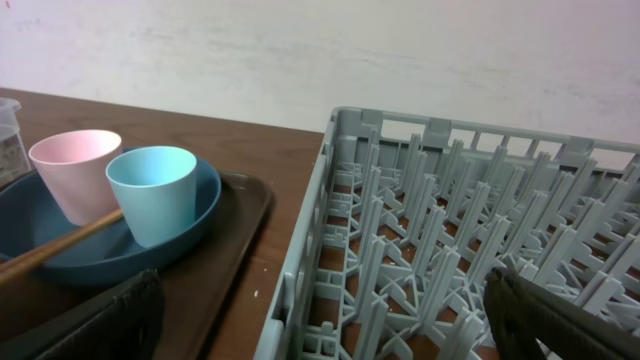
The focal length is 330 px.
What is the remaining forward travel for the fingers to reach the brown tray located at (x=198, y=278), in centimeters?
approx. 16.3 cm
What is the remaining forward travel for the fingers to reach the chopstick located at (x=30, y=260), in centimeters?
approx. 11.1 cm
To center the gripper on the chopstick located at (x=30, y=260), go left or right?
left
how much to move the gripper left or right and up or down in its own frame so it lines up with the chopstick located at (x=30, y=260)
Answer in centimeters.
20.5 cm left, 7.7 cm down
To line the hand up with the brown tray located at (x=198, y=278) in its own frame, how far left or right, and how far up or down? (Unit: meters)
0.111 m left, 0.139 m down
